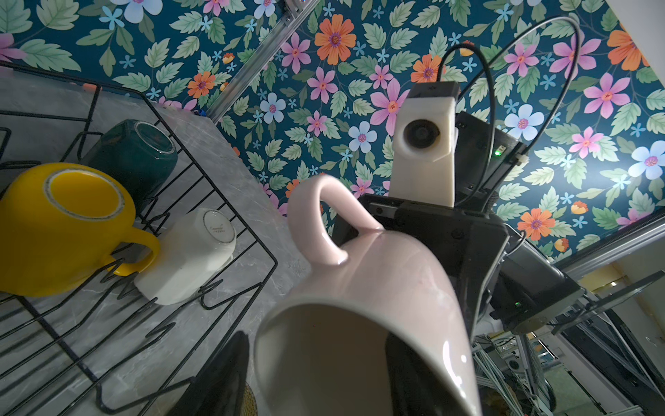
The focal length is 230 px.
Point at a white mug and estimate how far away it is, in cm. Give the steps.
Pixel: (191, 256)
Opposite edges: (164, 233), (207, 281)
Span in pixels = √((207 - 164)² + (281 - 233)²) = 64 px
Physical span ≈ 7.6 cm
Distance from the camera = focal length · physical span / span in pixels = 230 · 7.6 / 64 = 27.3 cm
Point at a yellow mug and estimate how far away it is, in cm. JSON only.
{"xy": [64, 223], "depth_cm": 18.5}
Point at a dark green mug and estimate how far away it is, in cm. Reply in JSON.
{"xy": [133, 155], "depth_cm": 26.4}
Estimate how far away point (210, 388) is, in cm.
6.5
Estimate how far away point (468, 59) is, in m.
0.624
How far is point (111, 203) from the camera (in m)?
0.220
